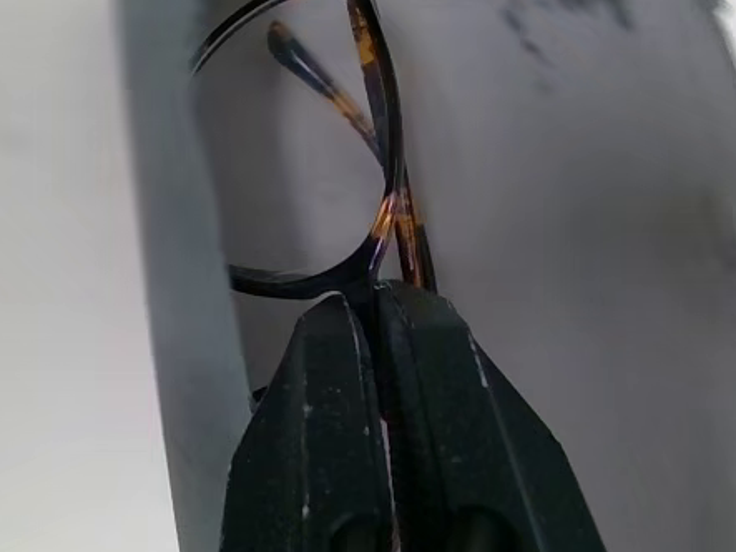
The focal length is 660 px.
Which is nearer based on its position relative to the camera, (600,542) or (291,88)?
(600,542)

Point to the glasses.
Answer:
(309, 127)

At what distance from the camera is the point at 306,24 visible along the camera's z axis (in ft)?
0.448

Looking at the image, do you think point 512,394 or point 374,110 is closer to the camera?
point 512,394

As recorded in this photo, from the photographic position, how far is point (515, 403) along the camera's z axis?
0.070 metres

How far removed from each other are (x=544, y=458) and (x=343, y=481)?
2.0cm

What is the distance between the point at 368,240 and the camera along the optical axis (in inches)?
4.91

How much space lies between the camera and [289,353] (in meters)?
0.075

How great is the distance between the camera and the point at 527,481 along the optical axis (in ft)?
0.203

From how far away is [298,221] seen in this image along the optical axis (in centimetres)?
12.5

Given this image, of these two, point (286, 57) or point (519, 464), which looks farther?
point (286, 57)

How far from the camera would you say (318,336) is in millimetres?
77

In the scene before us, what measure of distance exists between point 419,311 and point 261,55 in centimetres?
7.8

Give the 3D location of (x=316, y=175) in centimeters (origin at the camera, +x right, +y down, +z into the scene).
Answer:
(-1.0, -2.0, 13.0)

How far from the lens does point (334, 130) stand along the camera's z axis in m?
0.134

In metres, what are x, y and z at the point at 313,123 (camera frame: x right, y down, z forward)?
(-0.011, -0.031, 0.133)

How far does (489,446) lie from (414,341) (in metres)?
0.015

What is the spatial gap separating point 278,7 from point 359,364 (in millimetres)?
93
